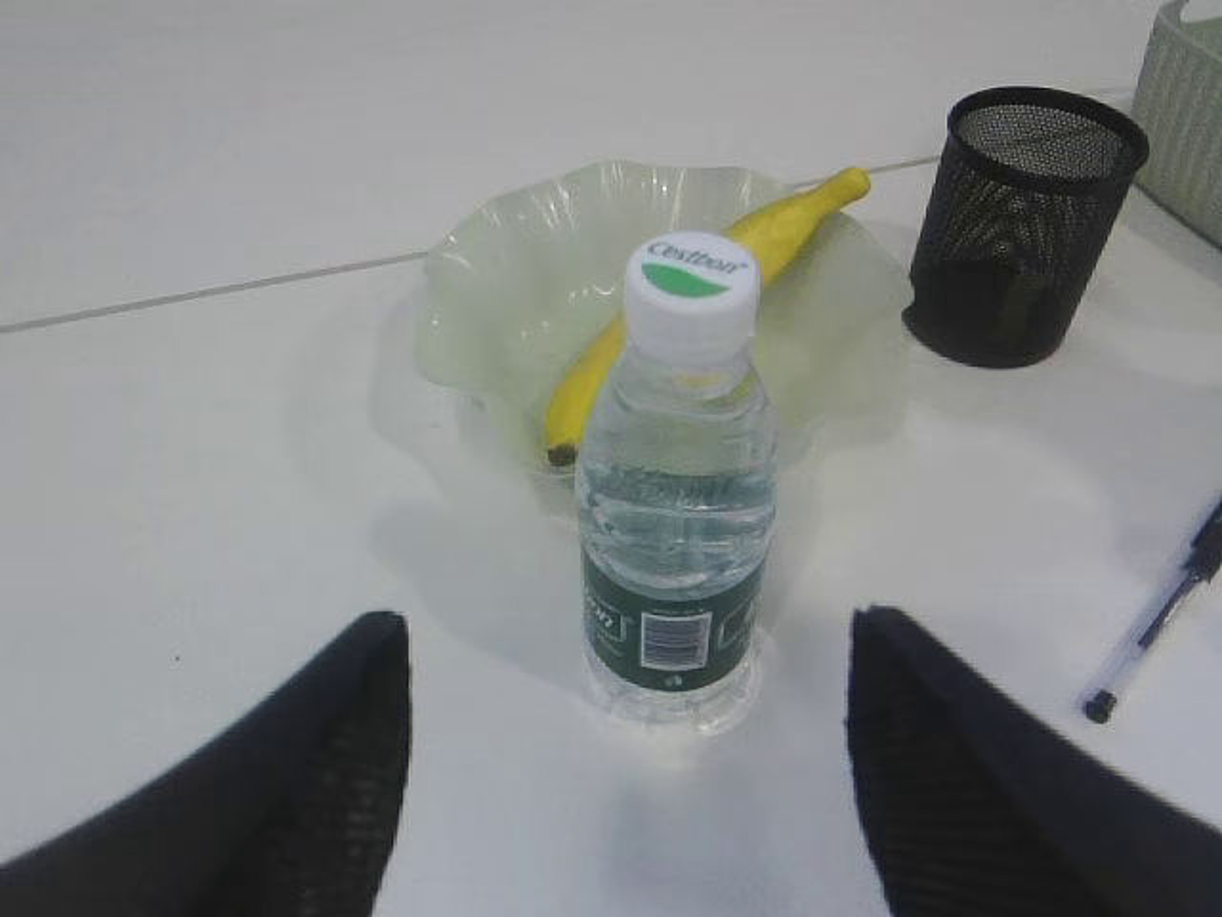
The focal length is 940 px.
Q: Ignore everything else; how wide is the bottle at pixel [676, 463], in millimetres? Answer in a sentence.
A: The bottle at pixel [676, 463] is roughly 55 mm across.
